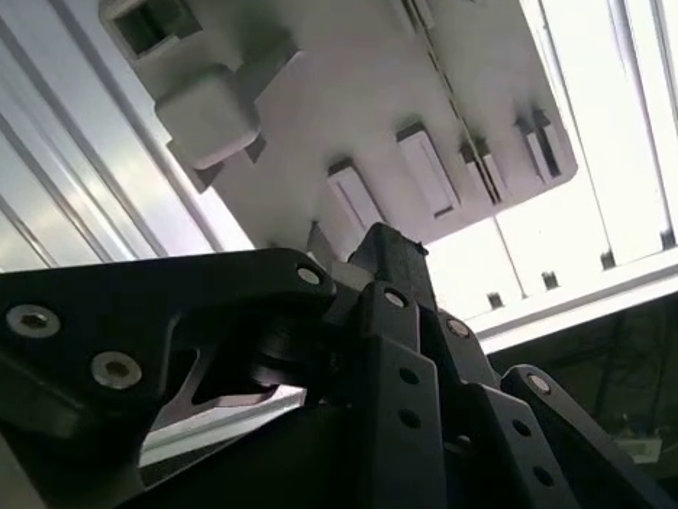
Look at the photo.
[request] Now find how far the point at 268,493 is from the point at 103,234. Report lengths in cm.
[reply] 36.4
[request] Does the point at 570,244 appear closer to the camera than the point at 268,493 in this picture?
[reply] No.
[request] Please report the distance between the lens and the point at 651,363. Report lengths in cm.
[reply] 138.4
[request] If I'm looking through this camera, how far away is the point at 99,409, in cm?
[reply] 6.9
